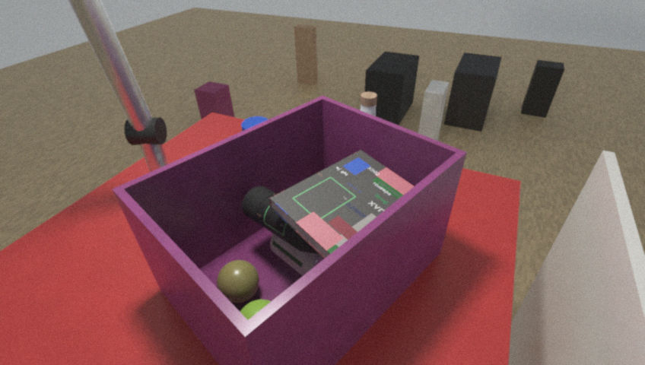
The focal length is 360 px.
> Is the book seen at (338, 201) less than 100 cm from the camera?
A. No
B. Yes
B
> Estimate the distance between the camera and the ball seen at (238, 280).
A. 55.4 cm
B. 38.1 cm
A
> Say whether the spot at (322, 220) is located less than 28 cm from the camera that shot this.
A. Yes
B. No
B
> Need the closer of the spot at (254, 117) and the spot at (208, 141) to the camera.
A. the spot at (208, 141)
B. the spot at (254, 117)
B
> In terms of distance from the camera, by what margin does the spot at (522, 315) exceed the spot at (208, 274)?
A. 38.0 cm
B. 11.4 cm
C. 20.8 cm
D. 6.2 cm
A
> Camera distance of the spot at (406, 163)?
A. 61.7 cm
B. 40.0 cm
C. 26.0 cm
A
> Determine whether the spot at (514, 147) is positioned at a distance of less than 110 cm from the camera.
A. Yes
B. No
B
